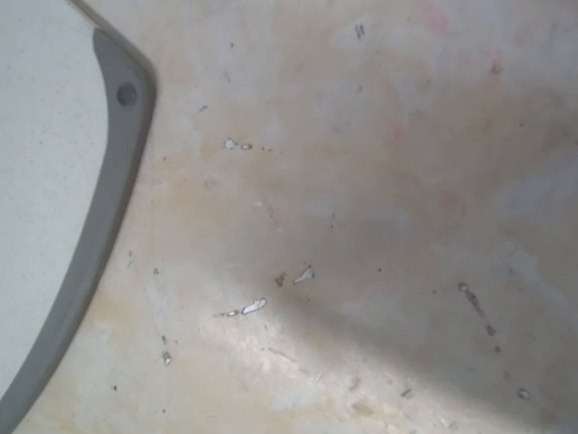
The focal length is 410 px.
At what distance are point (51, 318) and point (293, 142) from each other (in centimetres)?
11.9

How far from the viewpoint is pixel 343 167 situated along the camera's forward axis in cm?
12.0

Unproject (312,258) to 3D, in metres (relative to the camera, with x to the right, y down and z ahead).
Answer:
(0.007, 0.012, 0.126)

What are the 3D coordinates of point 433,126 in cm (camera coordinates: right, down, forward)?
(3.9, -2.3, 11.0)

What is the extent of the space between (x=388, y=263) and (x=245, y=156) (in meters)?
0.05

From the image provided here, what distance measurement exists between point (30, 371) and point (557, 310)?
192 millimetres

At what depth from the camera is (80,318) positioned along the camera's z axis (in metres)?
0.16

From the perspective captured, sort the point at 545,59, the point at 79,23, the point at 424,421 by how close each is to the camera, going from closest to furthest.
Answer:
the point at 545,59, the point at 424,421, the point at 79,23

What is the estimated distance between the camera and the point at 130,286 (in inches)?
5.92

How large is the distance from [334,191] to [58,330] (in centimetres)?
12.3

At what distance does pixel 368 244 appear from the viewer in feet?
0.40

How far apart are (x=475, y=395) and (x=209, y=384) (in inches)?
3.37

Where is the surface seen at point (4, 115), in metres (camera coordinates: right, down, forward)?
(-0.111, -0.037, 0.159)

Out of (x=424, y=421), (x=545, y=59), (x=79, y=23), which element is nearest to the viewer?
(x=545, y=59)

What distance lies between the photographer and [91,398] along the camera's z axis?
6.47 inches

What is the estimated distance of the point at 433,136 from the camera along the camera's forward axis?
111 mm

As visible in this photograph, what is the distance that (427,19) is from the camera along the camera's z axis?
0.352 ft

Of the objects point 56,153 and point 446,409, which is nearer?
point 446,409

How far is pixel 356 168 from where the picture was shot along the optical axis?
0.12 m

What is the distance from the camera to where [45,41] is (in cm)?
14.8

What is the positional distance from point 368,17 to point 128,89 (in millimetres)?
81

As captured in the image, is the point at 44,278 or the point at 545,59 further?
the point at 44,278
